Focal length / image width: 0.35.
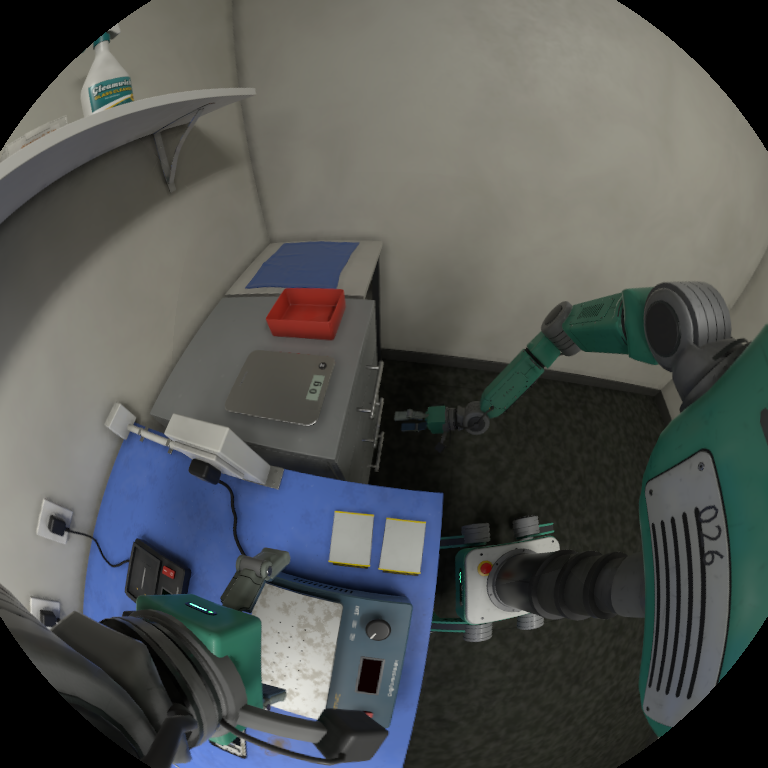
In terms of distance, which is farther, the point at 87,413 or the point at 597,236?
the point at 597,236

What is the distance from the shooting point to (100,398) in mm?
359

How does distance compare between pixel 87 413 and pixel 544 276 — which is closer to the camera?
pixel 87 413

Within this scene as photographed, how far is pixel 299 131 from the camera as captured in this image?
1.969 ft

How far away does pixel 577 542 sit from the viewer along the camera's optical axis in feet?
2.96

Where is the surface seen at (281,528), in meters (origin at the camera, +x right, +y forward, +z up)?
(-0.157, 0.354, -0.222)

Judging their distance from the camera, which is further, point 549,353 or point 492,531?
point 492,531

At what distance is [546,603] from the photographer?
330 millimetres

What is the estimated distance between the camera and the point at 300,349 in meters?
0.61

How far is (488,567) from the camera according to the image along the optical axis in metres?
0.58

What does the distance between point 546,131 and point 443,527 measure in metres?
1.53

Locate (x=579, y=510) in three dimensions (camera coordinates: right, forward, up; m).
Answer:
(0.970, 0.992, -0.627)

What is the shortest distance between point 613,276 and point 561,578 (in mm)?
1193

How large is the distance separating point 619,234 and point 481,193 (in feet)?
2.01

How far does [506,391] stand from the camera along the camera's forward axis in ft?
2.06

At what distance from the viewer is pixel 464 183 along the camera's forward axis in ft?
2.34

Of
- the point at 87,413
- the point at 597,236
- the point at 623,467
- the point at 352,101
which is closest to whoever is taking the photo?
the point at 87,413

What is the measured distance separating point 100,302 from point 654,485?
93.8 centimetres

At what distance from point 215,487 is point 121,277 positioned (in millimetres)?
517

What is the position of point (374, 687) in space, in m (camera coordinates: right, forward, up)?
(-0.012, 0.178, -0.371)

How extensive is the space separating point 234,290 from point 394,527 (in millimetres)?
851

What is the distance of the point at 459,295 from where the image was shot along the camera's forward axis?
3.666ft

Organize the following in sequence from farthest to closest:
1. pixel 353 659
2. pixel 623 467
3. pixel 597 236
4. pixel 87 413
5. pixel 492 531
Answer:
1. pixel 623 467
2. pixel 492 531
3. pixel 597 236
4. pixel 87 413
5. pixel 353 659
